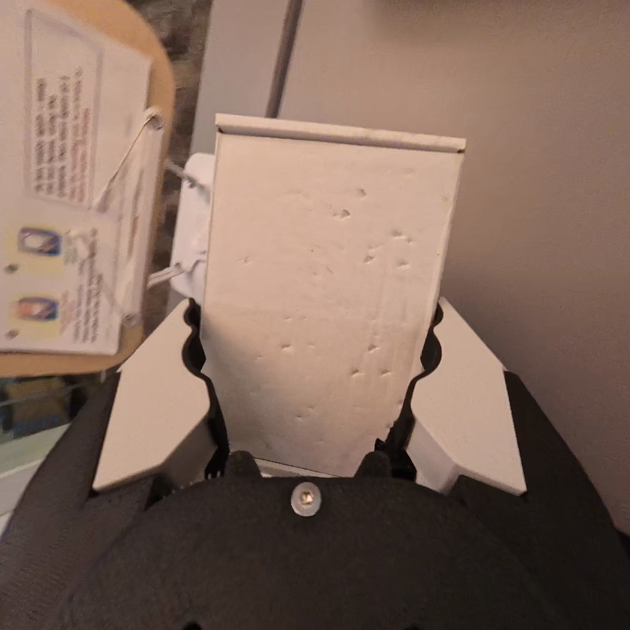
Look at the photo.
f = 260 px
How far into the scene is the point at (598, 205), counting from the camera, in centimeters?
Seen from the camera, the point at (598, 205) lies at a depth of 18.7 cm.
If you stretched a string from the point at (598, 205) straight to the point at (474, 266), how long would it be, in centimeters?
A string stretched from the point at (598, 205) to the point at (474, 266) would measure 8.3 cm.
Depth of the point at (29, 264) from the viewer, in centimeters?
Looking through the camera, the point at (29, 264) is about 23.6 cm away.
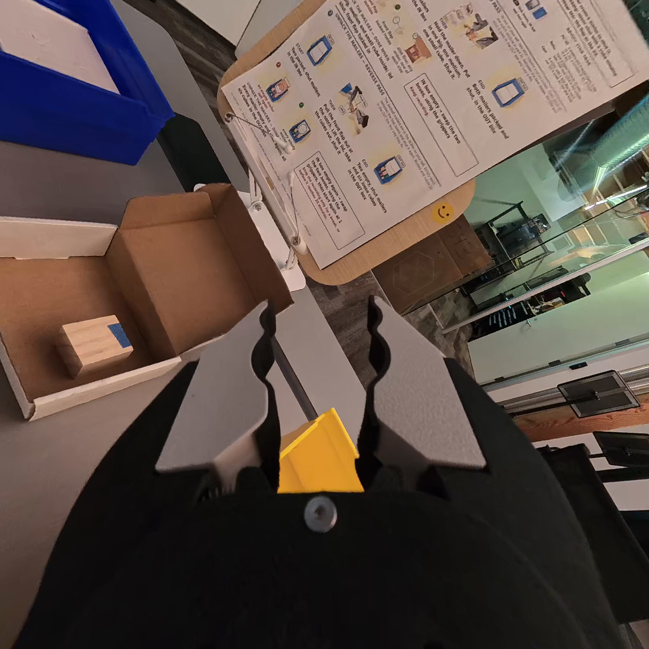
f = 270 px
How far into the scene is the point at (197, 7), counting from the camera, in centimeters?
Seen from the camera, the point at (197, 7) lies at a depth of 233.5 cm.
If you stretched a string from the point at (310, 50) straight to the point at (197, 7), how long would it be, in centimeters?
A string stretched from the point at (310, 50) to the point at (197, 7) would measure 327.6 cm.
Depth of the point at (189, 258) from the viewer, in centimeters?
Looking through the camera, the point at (189, 258) is about 30.3 cm away.
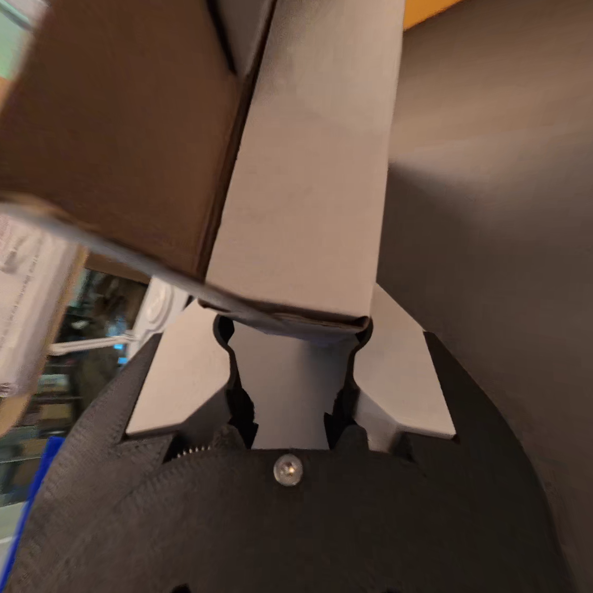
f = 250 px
How far into the scene is the point at (312, 345), counting from the camera, in centimeters?
Seen from the camera, the point at (312, 345) lies at a depth of 18.4 cm.
If you stretched a string from the point at (359, 105) straight to the point at (153, 343), how long would it be, in centimeters?
A string stretched from the point at (359, 105) to the point at (153, 343) would measure 10.7 cm.
Depth of the point at (28, 463) from the viewer, in centimeters?
Looking through the camera, the point at (28, 463) is about 242.3 cm away.
